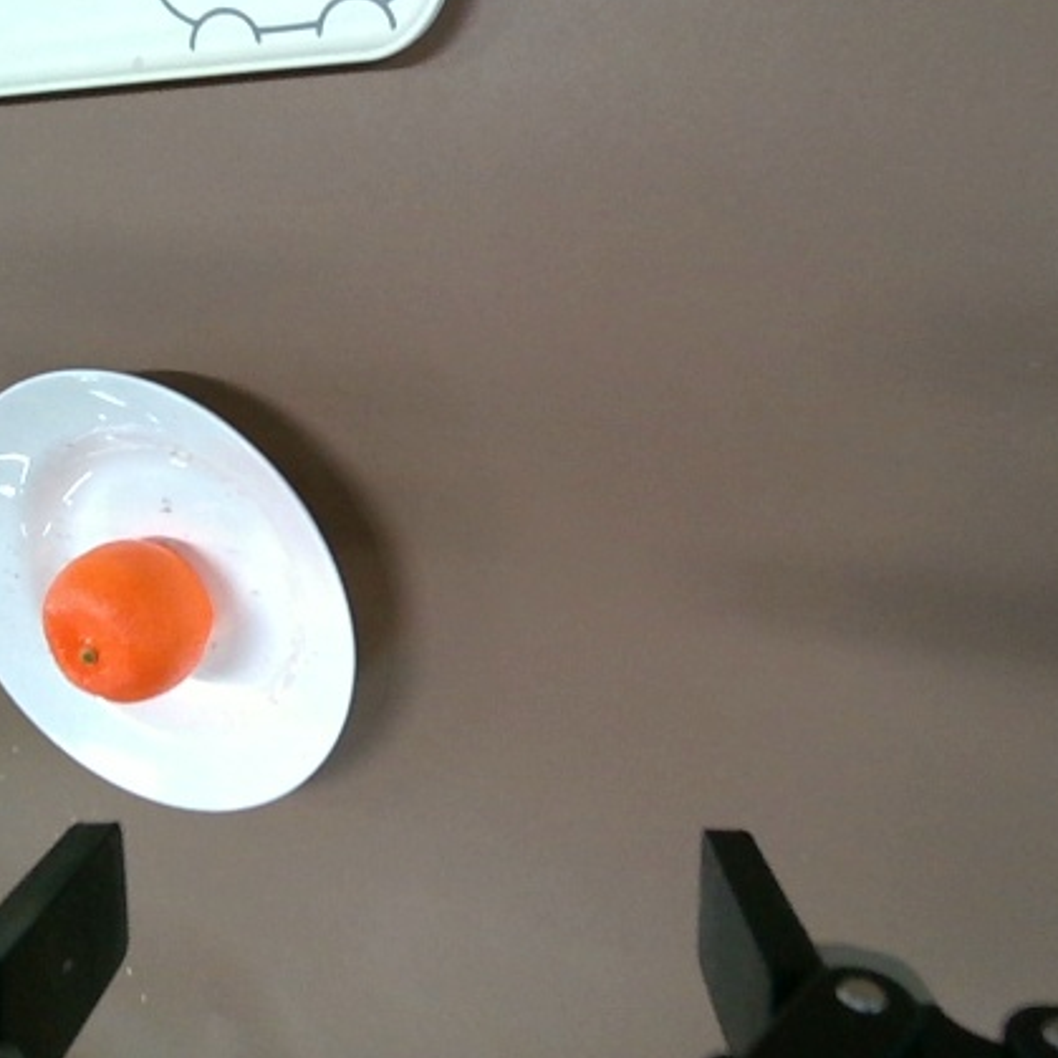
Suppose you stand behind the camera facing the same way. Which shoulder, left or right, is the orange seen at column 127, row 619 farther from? right
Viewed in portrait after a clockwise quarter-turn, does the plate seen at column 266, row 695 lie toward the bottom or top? top
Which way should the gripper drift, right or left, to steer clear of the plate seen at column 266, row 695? right
